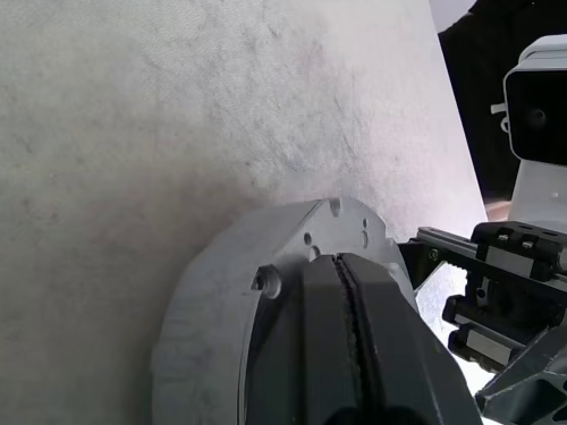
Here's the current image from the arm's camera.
- What's the range from the camera to point (354, 109)?
A. 8 cm B. 26 cm C. 46 cm D. 15 cm
- B
- I want the one farther from the camera, point (68, 172) or point (256, 187).
A. point (256, 187) B. point (68, 172)
- A
- Is it more than 5 cm from the camera to point (15, 128)?
A. No B. Yes
- B
